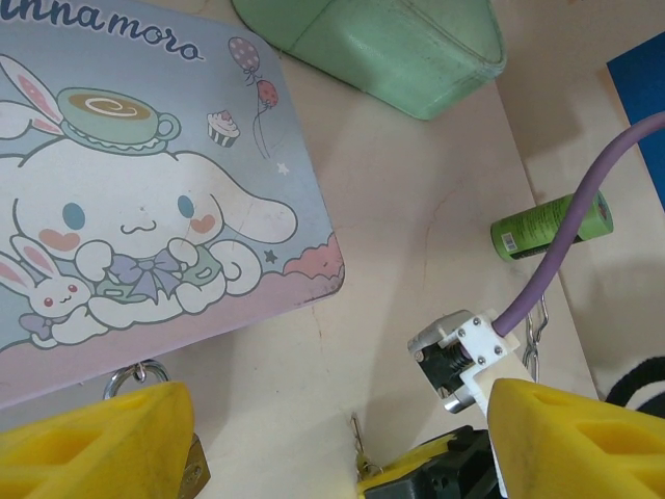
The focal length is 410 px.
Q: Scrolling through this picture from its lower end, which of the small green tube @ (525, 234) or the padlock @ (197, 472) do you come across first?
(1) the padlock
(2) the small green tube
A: 1
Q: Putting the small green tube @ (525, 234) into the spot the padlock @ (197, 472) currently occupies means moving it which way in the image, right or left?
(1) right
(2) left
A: 2
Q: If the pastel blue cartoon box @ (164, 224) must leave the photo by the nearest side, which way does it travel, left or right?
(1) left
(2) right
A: 1
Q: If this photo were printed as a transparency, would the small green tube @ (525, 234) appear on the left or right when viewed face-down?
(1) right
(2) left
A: 2
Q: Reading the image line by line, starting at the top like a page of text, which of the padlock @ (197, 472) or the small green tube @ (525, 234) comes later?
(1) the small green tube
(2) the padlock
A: 2
